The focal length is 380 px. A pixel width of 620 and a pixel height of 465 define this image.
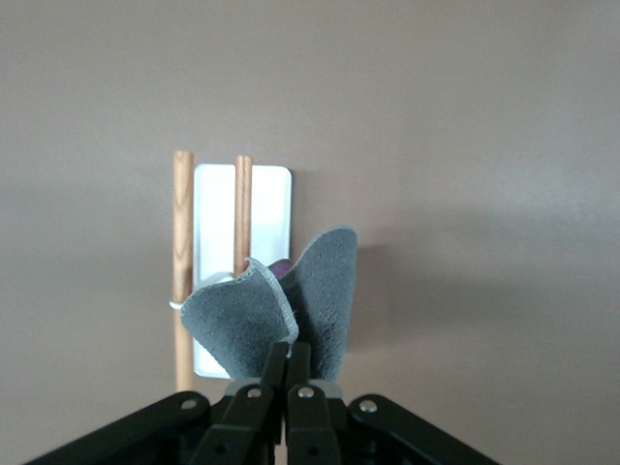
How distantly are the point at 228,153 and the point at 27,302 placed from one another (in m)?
0.30

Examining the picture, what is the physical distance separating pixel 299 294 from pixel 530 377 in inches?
13.97

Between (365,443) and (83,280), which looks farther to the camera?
(83,280)

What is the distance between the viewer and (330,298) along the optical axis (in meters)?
0.18

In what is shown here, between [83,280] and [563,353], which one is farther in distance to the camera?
[83,280]

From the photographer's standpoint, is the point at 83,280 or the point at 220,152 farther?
the point at 83,280

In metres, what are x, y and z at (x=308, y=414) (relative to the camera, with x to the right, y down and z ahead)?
(-0.001, 0.050, 0.105)

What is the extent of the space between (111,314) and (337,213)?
0.29 metres

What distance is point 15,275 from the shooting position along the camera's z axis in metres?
0.45

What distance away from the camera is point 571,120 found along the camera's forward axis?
380 millimetres

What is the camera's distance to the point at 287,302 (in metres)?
0.18

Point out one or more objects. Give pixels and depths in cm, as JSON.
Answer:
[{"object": "dark grey towel", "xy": [281, 315], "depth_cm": 17.5}, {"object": "rod", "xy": [242, 202], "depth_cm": 30.9}]

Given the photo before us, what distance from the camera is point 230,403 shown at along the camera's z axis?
0.388 ft

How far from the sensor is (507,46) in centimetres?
37.9

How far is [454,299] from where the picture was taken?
407 millimetres

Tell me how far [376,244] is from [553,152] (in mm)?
205

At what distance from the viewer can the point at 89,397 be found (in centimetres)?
45.3

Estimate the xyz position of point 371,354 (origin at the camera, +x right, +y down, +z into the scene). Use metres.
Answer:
(0.066, 0.132, 0.421)
